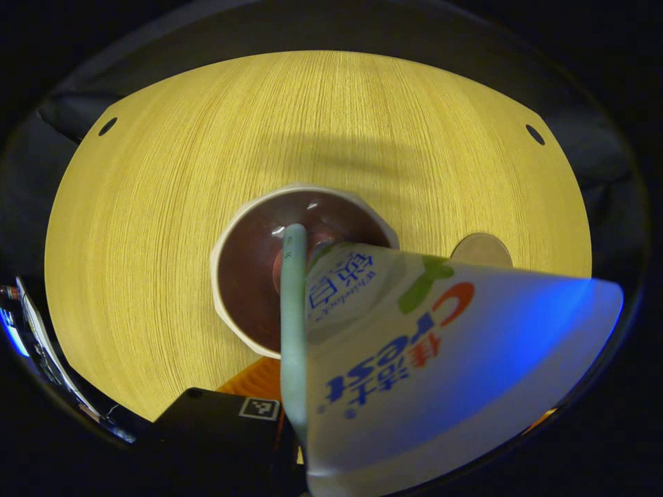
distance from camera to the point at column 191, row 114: 7.1 inches
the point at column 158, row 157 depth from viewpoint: 7.0 inches
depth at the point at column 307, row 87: 7.9 inches
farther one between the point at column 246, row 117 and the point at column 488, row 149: The point at column 488, row 149
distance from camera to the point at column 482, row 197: 8.6 inches
